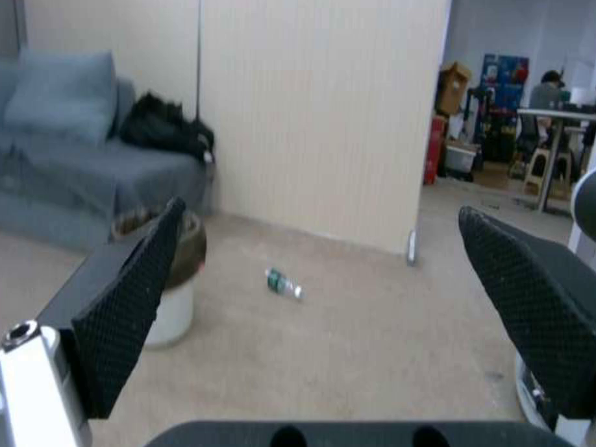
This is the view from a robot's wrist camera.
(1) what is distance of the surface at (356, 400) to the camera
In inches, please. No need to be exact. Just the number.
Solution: 33
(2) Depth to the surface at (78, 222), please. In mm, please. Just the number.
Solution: 1315
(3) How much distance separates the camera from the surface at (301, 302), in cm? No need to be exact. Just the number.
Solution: 123
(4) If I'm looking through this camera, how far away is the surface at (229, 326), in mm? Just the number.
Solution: 1059
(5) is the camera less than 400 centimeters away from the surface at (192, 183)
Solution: Yes.
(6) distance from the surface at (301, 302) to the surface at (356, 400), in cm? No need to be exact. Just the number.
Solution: 43
